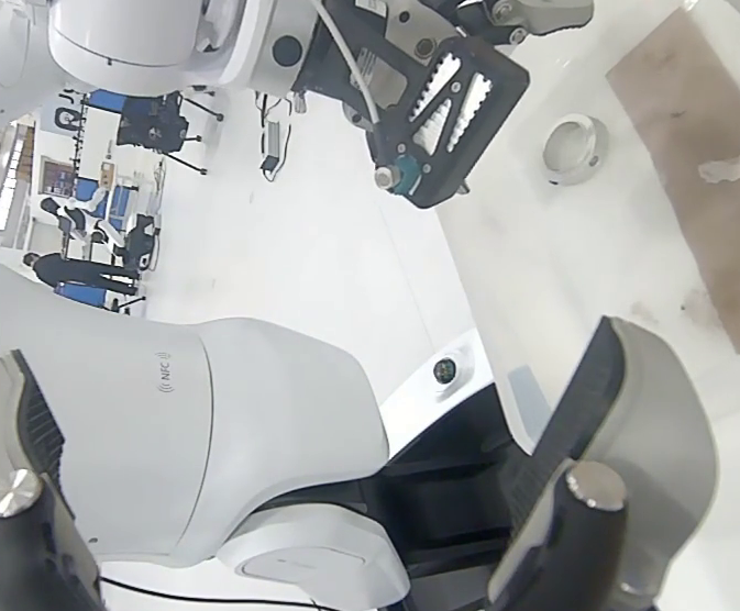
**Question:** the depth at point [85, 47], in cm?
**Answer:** 24.8 cm from the camera.

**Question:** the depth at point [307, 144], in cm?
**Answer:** 237.9 cm from the camera.

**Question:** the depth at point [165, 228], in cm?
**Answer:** 401.9 cm from the camera.

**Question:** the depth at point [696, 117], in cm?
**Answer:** 35.1 cm from the camera.

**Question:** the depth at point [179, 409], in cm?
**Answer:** 40.7 cm from the camera.

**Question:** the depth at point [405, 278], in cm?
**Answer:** 169.5 cm from the camera.

